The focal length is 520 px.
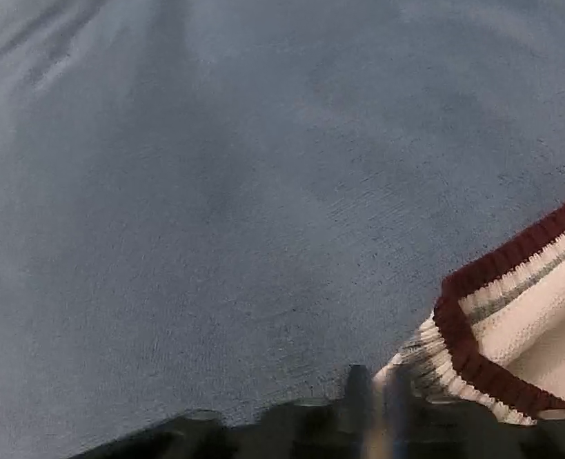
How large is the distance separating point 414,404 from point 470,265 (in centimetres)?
5.2

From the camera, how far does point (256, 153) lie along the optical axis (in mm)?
193

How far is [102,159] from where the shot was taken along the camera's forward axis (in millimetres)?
214

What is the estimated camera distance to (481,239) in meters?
0.15

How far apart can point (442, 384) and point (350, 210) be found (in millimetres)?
66

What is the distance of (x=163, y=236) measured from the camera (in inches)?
7.25

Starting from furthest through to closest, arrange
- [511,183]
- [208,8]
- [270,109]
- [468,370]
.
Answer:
[208,8]
[270,109]
[511,183]
[468,370]

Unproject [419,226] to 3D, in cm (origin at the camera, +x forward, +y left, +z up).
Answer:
(16.0, -4.3, 0.1)

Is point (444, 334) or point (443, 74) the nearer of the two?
point (444, 334)

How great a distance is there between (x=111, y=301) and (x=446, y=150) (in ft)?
0.42

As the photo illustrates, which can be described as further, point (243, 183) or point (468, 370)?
point (243, 183)

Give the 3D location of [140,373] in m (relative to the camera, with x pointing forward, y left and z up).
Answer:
(0.159, 0.047, -0.045)

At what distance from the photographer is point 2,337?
180 mm

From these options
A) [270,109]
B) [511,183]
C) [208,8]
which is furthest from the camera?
[208,8]

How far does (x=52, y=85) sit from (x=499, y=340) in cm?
24.9

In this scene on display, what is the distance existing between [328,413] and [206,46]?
18.9 centimetres

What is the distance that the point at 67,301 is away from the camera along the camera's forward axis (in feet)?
0.59

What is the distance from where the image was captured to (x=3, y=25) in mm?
323

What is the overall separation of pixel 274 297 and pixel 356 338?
1.16 inches

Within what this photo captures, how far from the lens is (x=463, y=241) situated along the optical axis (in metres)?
0.15

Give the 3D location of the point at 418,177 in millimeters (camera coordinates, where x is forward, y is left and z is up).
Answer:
(169, -45, 18)

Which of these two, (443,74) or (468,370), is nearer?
(468,370)

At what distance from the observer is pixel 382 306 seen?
151mm
